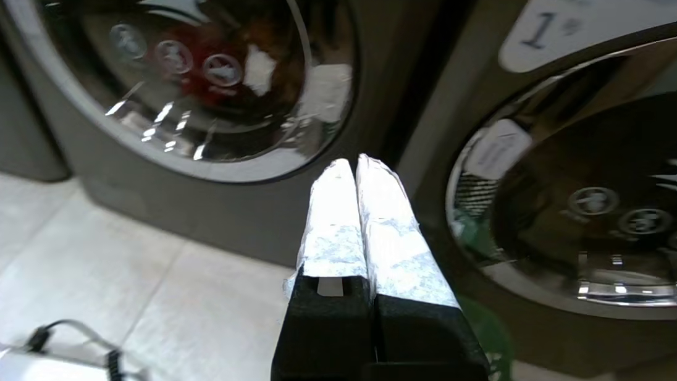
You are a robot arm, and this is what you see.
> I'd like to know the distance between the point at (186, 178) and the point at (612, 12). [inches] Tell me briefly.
Measured in 3D, the distance from the point at (186, 178) to the point at (612, 12) is 28.5 inches.
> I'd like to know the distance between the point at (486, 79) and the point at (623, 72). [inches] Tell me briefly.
Measured in 3D, the distance from the point at (486, 79) to the point at (623, 72) is 5.2 inches.
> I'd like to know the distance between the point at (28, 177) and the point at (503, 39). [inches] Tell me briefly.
Measured in 3D, the distance from the point at (28, 177) to the point at (503, 39) is 46.2 inches.
